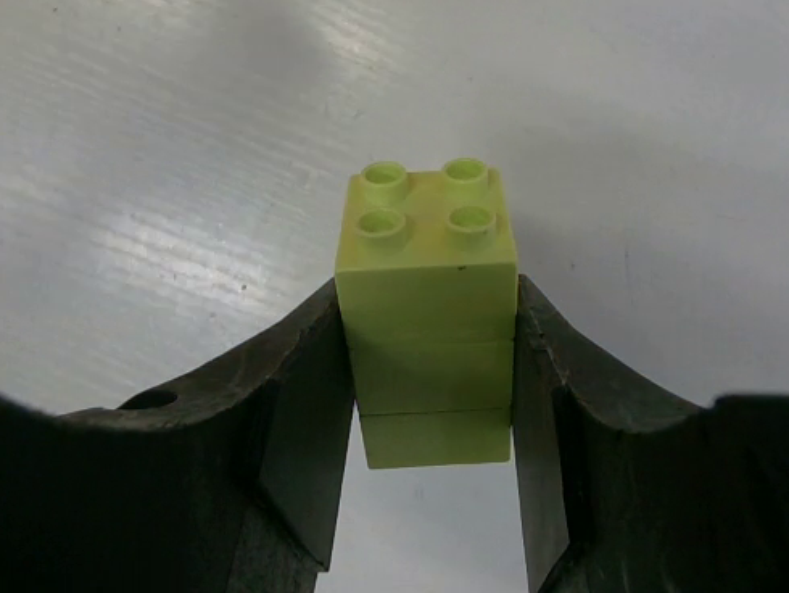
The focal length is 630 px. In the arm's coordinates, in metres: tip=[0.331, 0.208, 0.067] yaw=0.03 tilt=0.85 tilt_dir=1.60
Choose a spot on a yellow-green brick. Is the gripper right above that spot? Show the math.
Yellow-green brick: at (425, 261)
Going straight down, the gripper lands at: (434, 287)
Gap right in the picture ≈ 0.000 m
Gap up in the picture ≈ 0.010 m
Picture right, in the arm's axes = (cos(yaw), sin(yaw)) = (cos(0.03), sin(0.03)) = (1.000, 0.030)
Picture up, in the arm's axes = (-sin(yaw), cos(yaw)) = (-0.030, 1.000)
Move = gap right × picture right + gap up × picture up = 0.000 × (1.000, 0.030) + 0.010 × (-0.030, 1.000) = (0.000, 0.010) m
Target = tip + move = (0.331, 0.208) + (0.000, 0.010) = (0.331, 0.218) m
Length of the move = √(0.000² + 0.010²) = 0.010 m
Lined up (within 0.02 m)? 0.010 < 0.02, so yes
